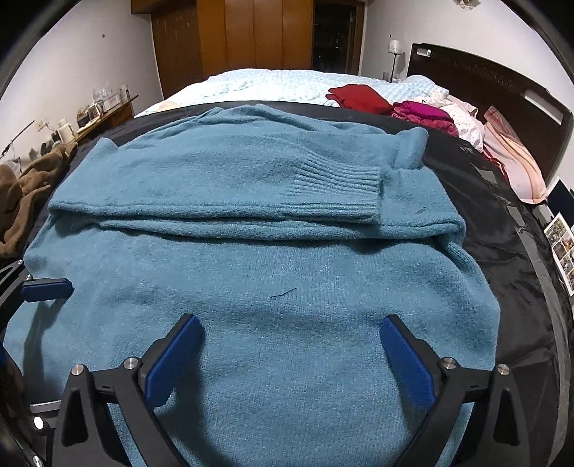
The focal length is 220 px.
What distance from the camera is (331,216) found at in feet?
0.436

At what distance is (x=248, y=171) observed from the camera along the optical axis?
0.538 ft

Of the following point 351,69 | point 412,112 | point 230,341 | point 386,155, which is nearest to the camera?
point 230,341

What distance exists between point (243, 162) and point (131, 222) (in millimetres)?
106

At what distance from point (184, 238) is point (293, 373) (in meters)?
0.111

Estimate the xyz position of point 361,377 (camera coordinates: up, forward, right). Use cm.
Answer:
(-6.0, 9.1, 3.4)

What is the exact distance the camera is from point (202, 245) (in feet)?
0.447

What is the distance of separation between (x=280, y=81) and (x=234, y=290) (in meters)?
1.468

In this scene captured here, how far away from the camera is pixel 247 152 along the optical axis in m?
0.171

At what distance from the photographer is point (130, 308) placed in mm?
105

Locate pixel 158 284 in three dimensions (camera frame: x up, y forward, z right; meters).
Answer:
(-0.019, 0.116, -0.081)

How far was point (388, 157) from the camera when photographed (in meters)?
0.168

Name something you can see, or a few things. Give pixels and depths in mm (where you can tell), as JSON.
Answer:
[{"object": "wooden wardrobe", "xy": [250, 40]}, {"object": "sweater", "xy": [272, 258], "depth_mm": 128}, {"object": "brown garment", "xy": [26, 190]}]

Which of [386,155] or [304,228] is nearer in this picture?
[304,228]

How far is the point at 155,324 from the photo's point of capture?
0.335ft

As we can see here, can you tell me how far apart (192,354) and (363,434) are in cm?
9.1

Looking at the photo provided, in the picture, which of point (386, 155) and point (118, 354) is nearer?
point (118, 354)

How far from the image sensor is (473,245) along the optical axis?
0.489 feet
